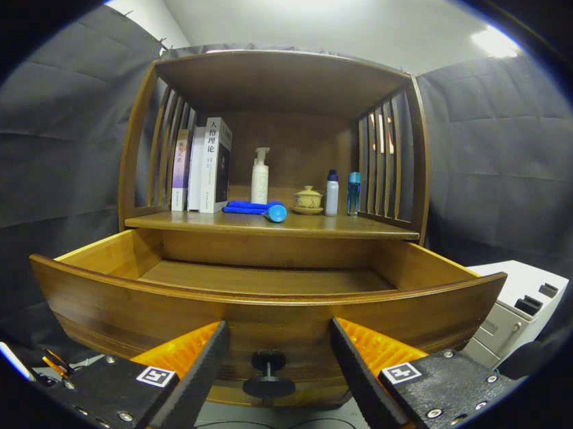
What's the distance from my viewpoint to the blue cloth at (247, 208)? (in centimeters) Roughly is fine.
roughly 53 centimeters
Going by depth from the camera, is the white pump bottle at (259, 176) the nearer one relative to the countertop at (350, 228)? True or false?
false
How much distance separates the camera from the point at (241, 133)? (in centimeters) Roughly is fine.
roughly 64 centimeters
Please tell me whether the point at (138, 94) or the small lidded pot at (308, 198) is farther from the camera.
the small lidded pot at (308, 198)
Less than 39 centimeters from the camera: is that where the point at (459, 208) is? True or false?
false
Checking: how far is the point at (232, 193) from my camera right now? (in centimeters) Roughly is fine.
roughly 66 centimeters
